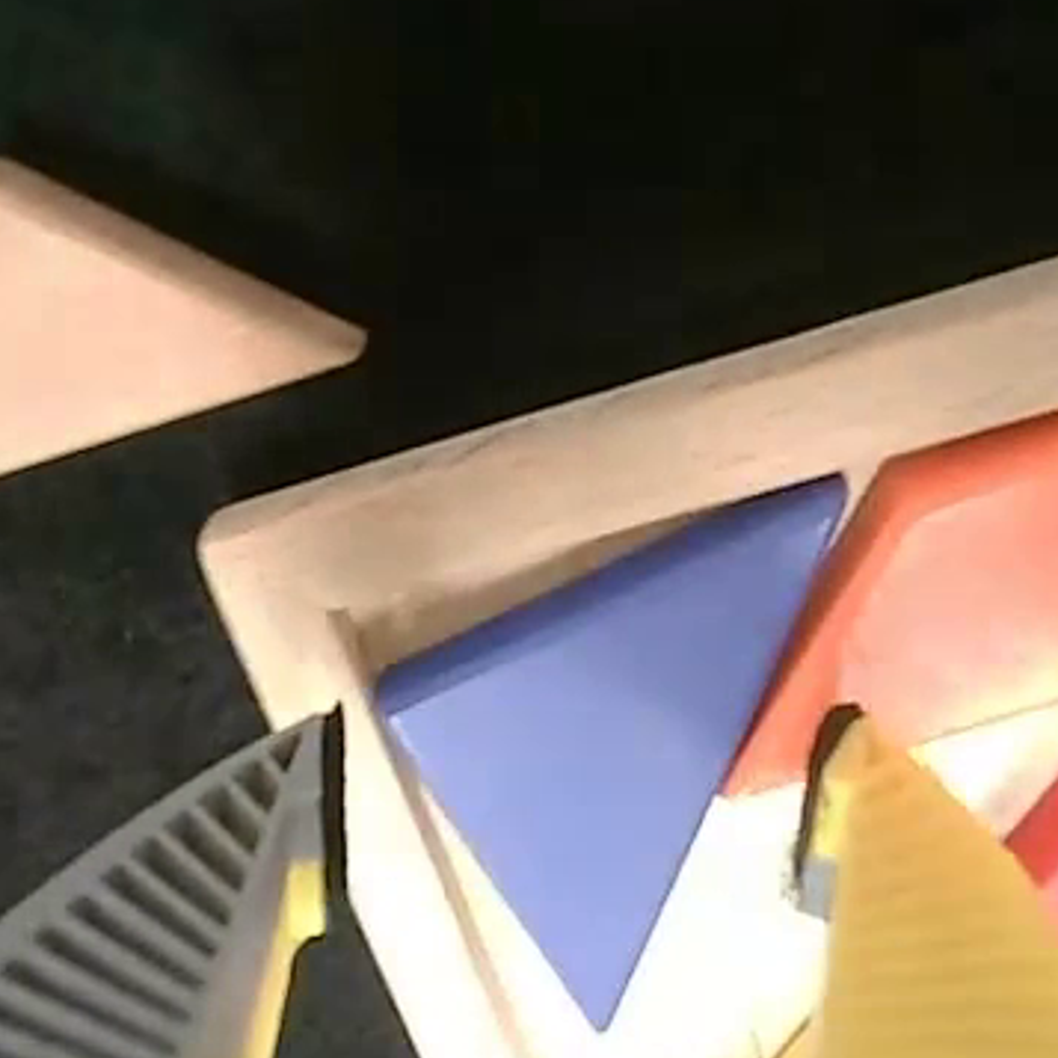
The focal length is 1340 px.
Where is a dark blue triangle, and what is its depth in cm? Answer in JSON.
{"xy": [609, 730], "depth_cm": 12.7}
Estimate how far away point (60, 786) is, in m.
0.140
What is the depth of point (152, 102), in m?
0.109
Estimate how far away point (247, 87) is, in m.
0.109
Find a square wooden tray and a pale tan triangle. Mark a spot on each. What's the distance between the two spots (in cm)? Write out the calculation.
Square wooden tray: at (683, 425), depth ≈ 11.3 cm
Pale tan triangle: at (63, 336), depth ≈ 11.2 cm
Difference in the image plane ≈ 5.2 cm
Depth difference = 11.3 − 11.2 = 0.1 cm
Total distance = √(difference in the image plane² + depth difference²) = √(5.2² + 0.1²) = 5.2 cm
